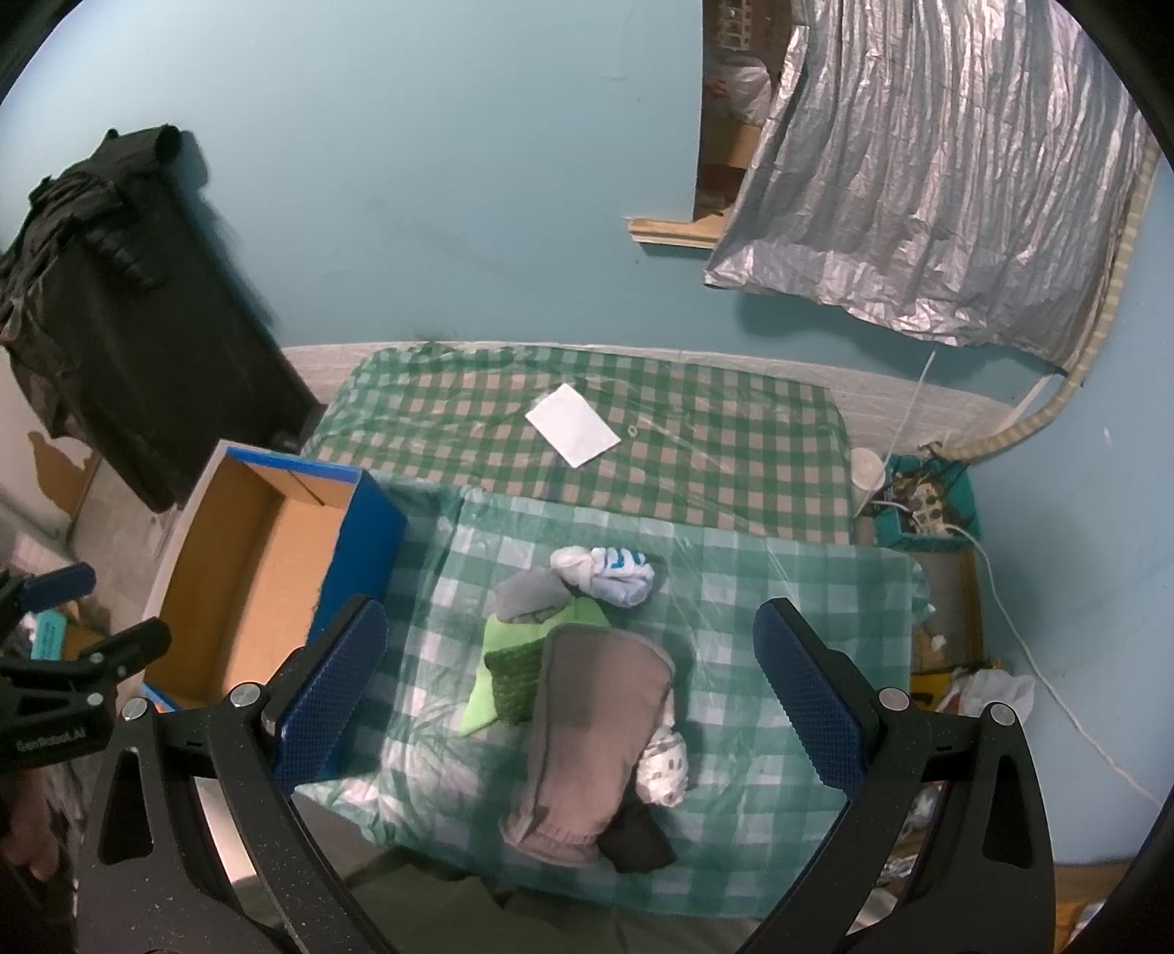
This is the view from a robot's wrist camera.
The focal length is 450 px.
The white paper: how wide in cm? No need to be exact. Leave out the unit. 12
In this picture, how far from the camera is the green checked cloth at [723, 448] in cm? No need to be exact. Leave out the unit. 89
Grasp planning: width of the grey sock at [536, 594] in cm? No need to be exact. Leave out the unit. 7
Which sits in front relative to the camera, the grey sock at [536, 594] or the box at [275, 538]? grey sock
